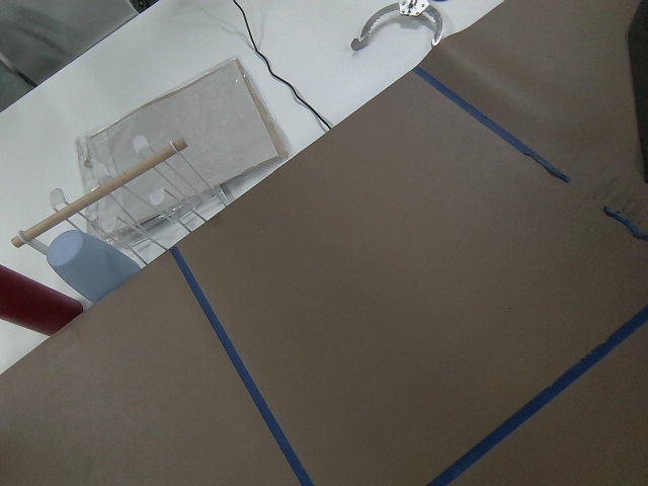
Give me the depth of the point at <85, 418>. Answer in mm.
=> 540 millimetres.
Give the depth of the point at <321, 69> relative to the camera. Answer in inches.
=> 32.7 inches.
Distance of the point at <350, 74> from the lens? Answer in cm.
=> 80.8 centimetres.
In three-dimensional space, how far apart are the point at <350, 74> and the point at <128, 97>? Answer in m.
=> 0.454 metres.
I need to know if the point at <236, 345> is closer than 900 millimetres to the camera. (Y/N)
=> Y.
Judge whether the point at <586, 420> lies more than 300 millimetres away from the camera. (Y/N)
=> Y.
